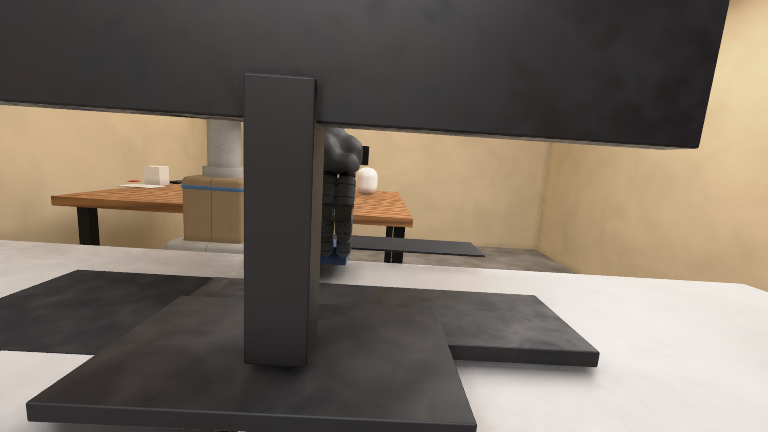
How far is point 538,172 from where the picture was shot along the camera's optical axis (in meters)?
4.009

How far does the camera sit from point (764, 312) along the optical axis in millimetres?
551

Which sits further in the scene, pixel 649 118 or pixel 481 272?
pixel 481 272

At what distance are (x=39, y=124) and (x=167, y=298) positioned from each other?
2.042m

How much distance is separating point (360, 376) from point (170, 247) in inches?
37.31

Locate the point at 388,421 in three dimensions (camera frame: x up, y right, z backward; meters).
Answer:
(-0.138, 0.003, -0.230)

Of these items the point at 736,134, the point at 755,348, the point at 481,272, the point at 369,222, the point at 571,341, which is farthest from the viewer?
the point at 736,134

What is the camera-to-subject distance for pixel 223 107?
0.807 feet

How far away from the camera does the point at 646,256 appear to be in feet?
8.090

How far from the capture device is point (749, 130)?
1829 mm

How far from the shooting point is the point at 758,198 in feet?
5.791

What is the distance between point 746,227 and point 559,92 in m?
2.383

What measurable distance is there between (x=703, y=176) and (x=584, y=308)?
2.280 m

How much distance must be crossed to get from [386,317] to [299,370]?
126 mm

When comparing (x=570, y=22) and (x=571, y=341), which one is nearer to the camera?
(x=570, y=22)

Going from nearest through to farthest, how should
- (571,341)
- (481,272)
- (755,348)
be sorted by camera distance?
(571,341) < (755,348) < (481,272)

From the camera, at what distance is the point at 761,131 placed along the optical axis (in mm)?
1771

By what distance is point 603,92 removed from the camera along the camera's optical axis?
248 mm

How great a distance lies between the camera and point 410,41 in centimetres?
24.0

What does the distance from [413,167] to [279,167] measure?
3795mm

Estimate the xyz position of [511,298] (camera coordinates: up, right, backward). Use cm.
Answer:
(-11.5, 17.7, -47.8)

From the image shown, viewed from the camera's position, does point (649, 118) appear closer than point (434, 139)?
Yes

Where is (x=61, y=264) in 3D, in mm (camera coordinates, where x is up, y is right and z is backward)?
(-79, -524, -557)
